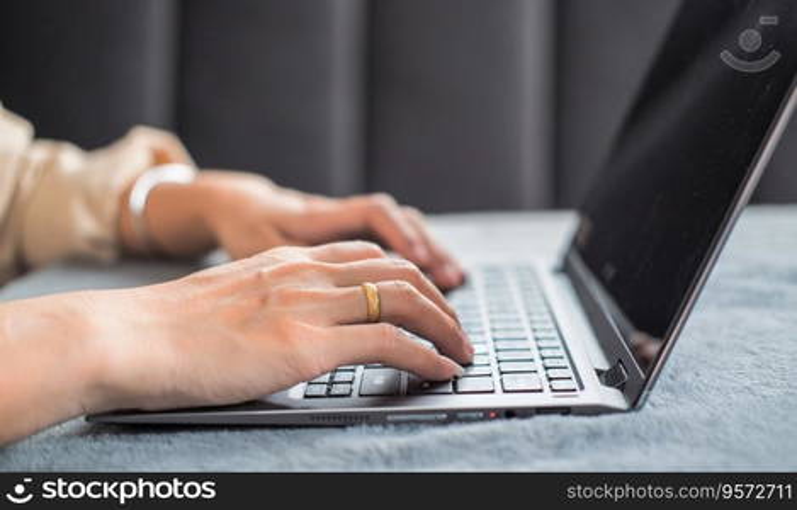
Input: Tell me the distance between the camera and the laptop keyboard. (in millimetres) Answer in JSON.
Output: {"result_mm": 581}
